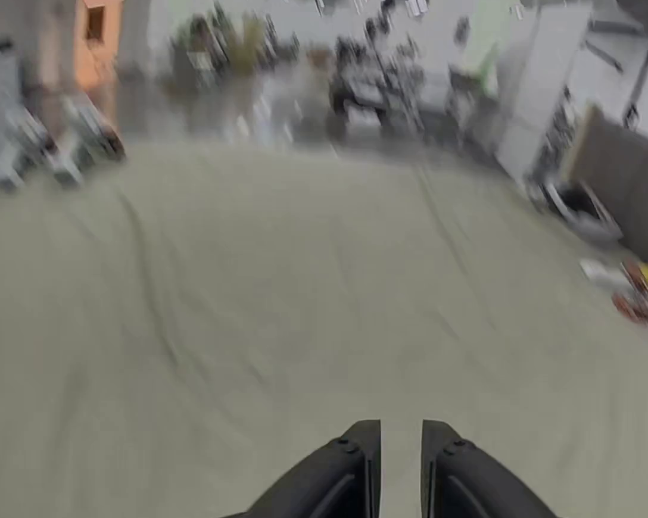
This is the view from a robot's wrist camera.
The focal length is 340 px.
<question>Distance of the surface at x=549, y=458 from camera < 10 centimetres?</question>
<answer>No.</answer>
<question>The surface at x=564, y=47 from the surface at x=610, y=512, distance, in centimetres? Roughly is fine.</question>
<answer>320 centimetres.</answer>
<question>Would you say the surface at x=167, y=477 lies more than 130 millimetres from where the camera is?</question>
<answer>Yes.</answer>
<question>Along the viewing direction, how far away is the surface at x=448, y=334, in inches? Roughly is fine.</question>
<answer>16 inches.</answer>
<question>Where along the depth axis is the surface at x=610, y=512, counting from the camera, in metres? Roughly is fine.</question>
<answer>0.19 metres.</answer>
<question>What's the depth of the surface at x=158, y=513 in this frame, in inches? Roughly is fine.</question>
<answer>8 inches.</answer>
